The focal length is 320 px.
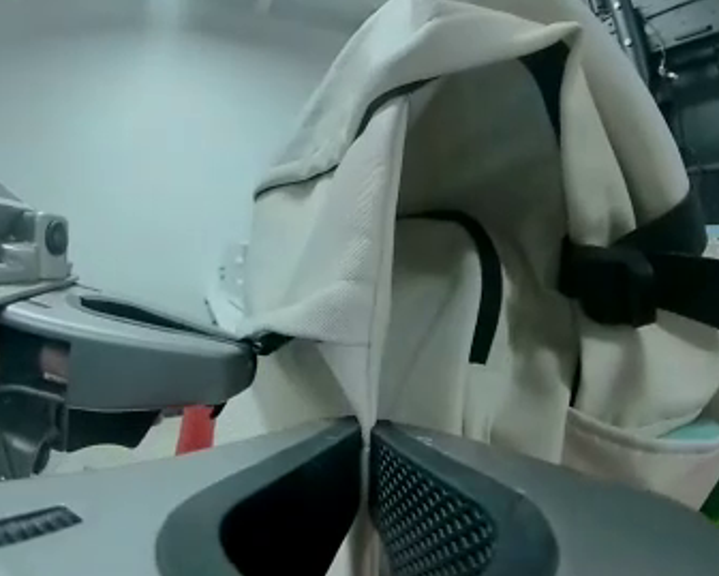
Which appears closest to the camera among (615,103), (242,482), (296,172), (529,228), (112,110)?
(242,482)

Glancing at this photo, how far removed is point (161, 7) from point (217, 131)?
1.078 m

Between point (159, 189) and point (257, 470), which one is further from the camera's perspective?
point (159, 189)

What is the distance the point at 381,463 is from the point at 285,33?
110.79 inches

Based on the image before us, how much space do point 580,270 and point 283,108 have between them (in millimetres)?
2396

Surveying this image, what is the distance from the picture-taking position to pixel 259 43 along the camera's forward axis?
193.0 cm

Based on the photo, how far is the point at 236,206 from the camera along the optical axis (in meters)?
1.994

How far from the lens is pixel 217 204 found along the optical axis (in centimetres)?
194.0

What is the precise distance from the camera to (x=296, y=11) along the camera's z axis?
6.599 ft

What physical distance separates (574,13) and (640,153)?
0.234 ft

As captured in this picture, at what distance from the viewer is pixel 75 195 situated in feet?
5.133

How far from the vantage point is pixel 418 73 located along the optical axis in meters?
0.104

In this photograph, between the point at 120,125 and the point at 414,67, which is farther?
the point at 120,125

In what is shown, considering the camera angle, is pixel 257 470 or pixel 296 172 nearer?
pixel 257 470

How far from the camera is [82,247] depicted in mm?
1609

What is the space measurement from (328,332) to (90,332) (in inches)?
3.48

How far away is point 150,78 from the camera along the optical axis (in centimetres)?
165.4

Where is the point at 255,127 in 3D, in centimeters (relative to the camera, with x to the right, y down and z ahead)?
(-72.1, -108.5, 199.5)

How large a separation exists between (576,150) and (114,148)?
2.355m

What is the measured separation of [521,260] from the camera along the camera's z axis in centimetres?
16.6

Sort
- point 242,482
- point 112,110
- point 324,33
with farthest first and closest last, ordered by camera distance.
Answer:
point 324,33, point 112,110, point 242,482

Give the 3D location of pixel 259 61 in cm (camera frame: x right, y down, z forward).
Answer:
(-73.6, -161.6, 194.9)

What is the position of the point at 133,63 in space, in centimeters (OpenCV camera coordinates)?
(-151.7, -143.8, 158.8)
